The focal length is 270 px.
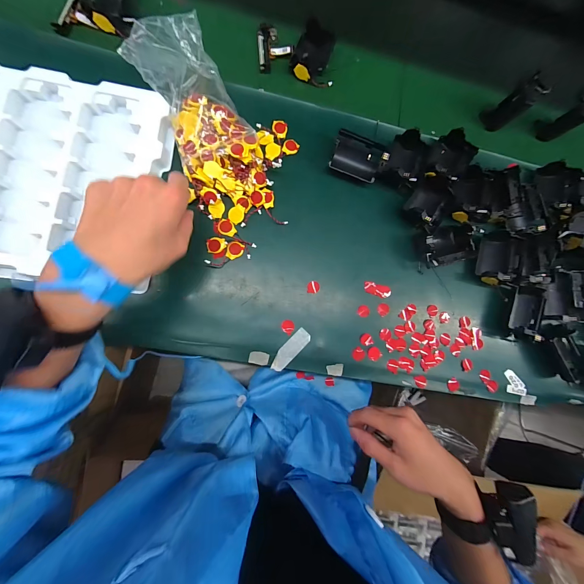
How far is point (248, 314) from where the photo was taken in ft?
1.14

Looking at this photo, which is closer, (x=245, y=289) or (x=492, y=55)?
(x=245, y=289)

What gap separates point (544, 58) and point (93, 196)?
1077 millimetres

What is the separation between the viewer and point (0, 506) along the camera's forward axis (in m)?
0.21

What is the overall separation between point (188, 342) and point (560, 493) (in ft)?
2.83

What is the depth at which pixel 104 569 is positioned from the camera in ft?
0.70

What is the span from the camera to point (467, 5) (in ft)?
2.48

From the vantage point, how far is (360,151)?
1.212 ft

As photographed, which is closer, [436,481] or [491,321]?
[436,481]

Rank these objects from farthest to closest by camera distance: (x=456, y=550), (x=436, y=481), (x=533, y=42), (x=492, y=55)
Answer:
(x=492, y=55)
(x=533, y=42)
(x=456, y=550)
(x=436, y=481)

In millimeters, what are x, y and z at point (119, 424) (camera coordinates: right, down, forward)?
(-441, 340, 733)

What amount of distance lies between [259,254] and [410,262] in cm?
20.9

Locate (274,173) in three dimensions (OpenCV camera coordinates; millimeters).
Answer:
(-23, -160, 367)

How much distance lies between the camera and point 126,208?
8.74 inches

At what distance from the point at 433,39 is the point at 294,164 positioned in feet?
3.04

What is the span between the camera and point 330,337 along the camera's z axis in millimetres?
357

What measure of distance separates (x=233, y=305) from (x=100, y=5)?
406 millimetres

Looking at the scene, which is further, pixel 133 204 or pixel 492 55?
pixel 492 55

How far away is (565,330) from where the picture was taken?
0.36 metres

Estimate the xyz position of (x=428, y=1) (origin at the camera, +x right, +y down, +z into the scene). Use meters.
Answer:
(0.421, -0.892, 0.808)

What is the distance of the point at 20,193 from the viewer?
0.34 metres

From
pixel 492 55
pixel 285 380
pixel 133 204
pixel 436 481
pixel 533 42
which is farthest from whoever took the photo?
pixel 492 55

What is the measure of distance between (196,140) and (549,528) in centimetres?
94.1
